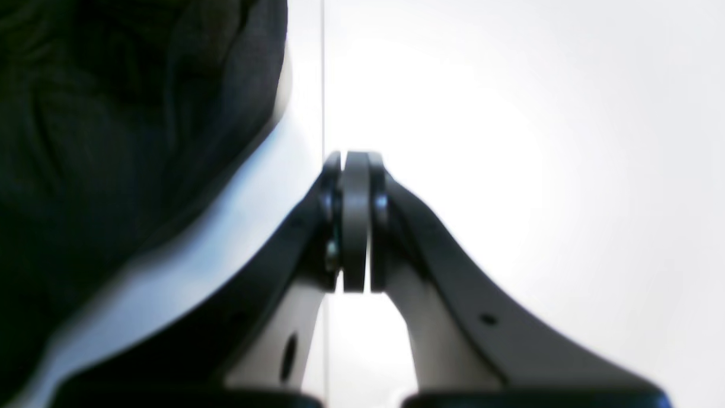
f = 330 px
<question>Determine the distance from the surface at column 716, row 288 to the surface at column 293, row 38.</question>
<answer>The distance separating the surface at column 716, row 288 and the surface at column 293, row 38 is roughly 35.8 centimeters.</answer>
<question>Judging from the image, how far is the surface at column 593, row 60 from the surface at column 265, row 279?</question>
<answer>From the surface at column 593, row 60 to the surface at column 265, row 279 it is 27.3 centimeters.</answer>
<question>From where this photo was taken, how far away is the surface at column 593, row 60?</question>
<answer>The surface at column 593, row 60 is at a depth of 23.0 centimeters.</answer>
